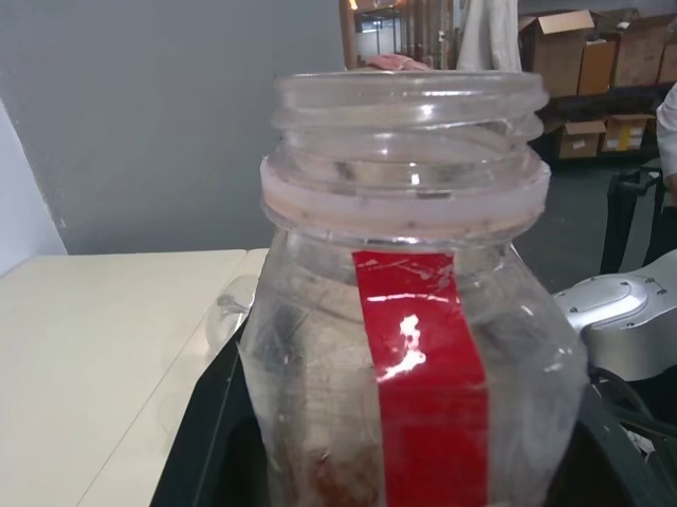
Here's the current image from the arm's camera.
Pixel [179, 361] and pixel [20, 491]: distance, in millimetres? Just the number. -> 161
How far back from the lens is pixel [66, 233], in millimetres? Just the number. -> 781
How far into the scene is pixel [179, 361], counting from the camera, in millimetres? Just the number. -> 440
What's the range from the camera to pixel [623, 367], in millimetres? Just the number. -> 245
How far apart, point to point, are pixel [66, 233] and pixel [6, 152], in millimetres? Just the number. -> 169
Which has the lower depth value, pixel [47, 189] or pixel [660, 353]? -> pixel [660, 353]
